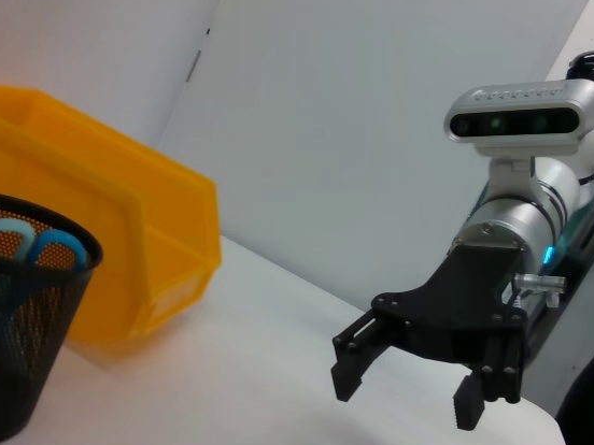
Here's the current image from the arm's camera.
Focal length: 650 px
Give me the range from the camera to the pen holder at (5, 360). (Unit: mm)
About 322mm from the camera.

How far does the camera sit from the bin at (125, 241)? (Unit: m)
It's roughly 0.428m from the lens.

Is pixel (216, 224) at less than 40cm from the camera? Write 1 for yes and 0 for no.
0

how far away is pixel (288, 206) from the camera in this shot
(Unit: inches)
I'd say 33.9in.

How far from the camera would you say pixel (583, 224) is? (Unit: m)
Roughly 1.977m.

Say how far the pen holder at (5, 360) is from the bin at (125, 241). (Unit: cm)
Close to 12.3cm.

